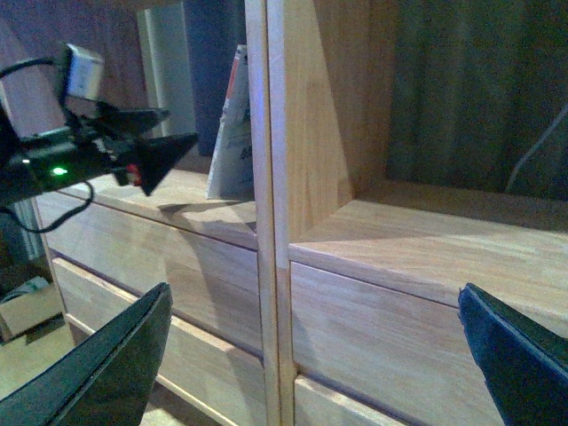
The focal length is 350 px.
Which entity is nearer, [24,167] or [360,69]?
[24,167]

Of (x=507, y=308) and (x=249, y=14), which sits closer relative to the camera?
(x=507, y=308)

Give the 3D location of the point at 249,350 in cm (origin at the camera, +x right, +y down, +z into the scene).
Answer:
(-4.6, 17.9, 47.5)

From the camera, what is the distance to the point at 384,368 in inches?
13.75

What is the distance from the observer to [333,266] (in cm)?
34.8

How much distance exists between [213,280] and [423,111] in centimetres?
45.7

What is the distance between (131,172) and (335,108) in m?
0.233

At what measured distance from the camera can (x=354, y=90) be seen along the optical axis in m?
0.426

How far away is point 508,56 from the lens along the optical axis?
527 mm

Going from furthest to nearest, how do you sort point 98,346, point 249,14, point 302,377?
1. point 302,377
2. point 249,14
3. point 98,346

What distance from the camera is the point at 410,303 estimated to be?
0.312m

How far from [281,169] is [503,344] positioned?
0.270 metres

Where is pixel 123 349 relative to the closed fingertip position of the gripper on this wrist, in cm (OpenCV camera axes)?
(-4.2, 0.6, -2.6)

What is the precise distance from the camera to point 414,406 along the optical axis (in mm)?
344

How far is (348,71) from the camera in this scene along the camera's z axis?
1.319 ft

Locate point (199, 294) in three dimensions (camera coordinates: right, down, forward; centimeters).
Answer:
(-11.6, 10.6, 48.4)

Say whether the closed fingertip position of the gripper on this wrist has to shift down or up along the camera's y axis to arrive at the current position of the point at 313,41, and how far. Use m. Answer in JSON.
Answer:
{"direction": "up", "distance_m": 0.187}

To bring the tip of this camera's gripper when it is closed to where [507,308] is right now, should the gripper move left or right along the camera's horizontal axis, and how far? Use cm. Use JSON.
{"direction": "right", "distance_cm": 4.7}

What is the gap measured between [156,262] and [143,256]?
0.031 meters

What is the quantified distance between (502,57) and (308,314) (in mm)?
487

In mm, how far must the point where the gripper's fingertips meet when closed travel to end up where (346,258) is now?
246

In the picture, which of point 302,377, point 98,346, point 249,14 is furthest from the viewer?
point 302,377

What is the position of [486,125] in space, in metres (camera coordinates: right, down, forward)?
(0.330, -0.148, 0.569)

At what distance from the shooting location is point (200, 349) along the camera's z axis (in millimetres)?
528

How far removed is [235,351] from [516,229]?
0.384 meters

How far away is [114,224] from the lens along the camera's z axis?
1.804ft

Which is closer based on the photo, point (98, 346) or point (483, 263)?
point (98, 346)
